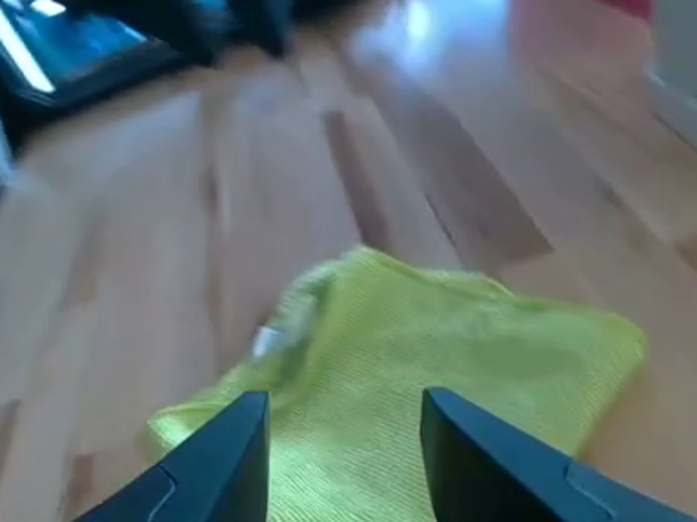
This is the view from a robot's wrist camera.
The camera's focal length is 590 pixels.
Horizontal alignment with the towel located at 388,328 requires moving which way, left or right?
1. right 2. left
1

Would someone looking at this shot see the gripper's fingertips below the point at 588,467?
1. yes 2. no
2

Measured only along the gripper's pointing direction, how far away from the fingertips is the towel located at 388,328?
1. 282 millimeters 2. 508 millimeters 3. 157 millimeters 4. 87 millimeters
3

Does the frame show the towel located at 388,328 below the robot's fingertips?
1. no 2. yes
1

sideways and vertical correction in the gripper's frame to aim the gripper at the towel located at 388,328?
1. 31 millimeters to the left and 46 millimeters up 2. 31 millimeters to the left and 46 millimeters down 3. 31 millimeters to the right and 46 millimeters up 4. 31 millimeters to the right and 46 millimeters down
4

